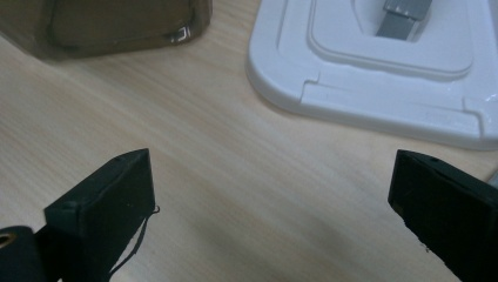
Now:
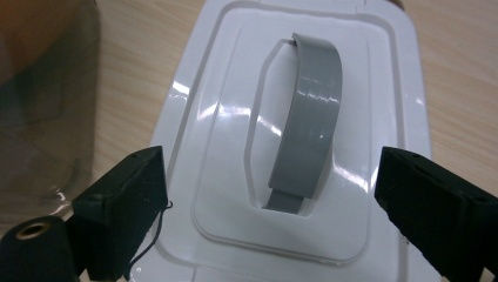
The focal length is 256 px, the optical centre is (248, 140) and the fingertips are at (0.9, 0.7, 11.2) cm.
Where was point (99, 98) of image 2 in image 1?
out of view
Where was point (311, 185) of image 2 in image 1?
[425, 5]
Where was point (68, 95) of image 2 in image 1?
out of view
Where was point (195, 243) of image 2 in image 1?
[311, 63]
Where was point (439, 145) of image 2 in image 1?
out of view
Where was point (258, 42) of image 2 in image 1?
out of view
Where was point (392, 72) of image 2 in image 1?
out of view
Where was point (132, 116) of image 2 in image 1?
out of view
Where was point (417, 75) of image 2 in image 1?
out of view
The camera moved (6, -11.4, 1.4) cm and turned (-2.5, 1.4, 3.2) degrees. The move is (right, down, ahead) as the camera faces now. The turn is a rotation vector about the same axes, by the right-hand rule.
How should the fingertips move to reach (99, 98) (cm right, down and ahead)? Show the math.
Same point in image 1: out of view, so can't triangulate
Depth ≈ 18.8 cm
Right of the camera ≈ -11.1 cm
Down from the camera ≈ -3.2 cm
From the fingertips = (right, down, depth) − fingertips = (-11.1, -3.2, 18.8) − (0.9, 0.7, 11.2) = (-12.0, -3.9, 7.6) cm
Would closing now pinch that exact spot? no
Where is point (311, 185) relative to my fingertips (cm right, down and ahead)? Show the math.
Same point in image 1: (425, 5)
Lens distortion: small
With the camera's turn undone = (425, 5) rotated by (2.5, -1.4, -3.2) degrees = (412, -17)
Disparity in y = -17 − 185 = -202 px
Pixels from centre = -17 − 140 = -157 px
Depth = (focal length × move down − pixels from centre × move ahead) ÷ disparity = (256 × (-11.4) − (-157) × 1.4) ÷ (-202) = (-2918.4 − (-219.8)) ÷ (-202) = -2698.6 ÷ (-202) = 13.4 cm
Right of the camera = (x − centre x) × depth ÷ focal length = (311 − 248) × 13.4 ÷ 256 = 3.3 cm
Down from the camera = (y − centre y) × depth ÷ focal length = (185 − 140) × 13.4 ÷ 256 = 2.4 cm
From the fingertips = (right, down, depth) − fingertips = (3.3, 2.4, 13.4) − (0.9, 0.7, 11.2) = (2.4, 1.7, 2.2) cm
Would closing now pinch that exact spot? no
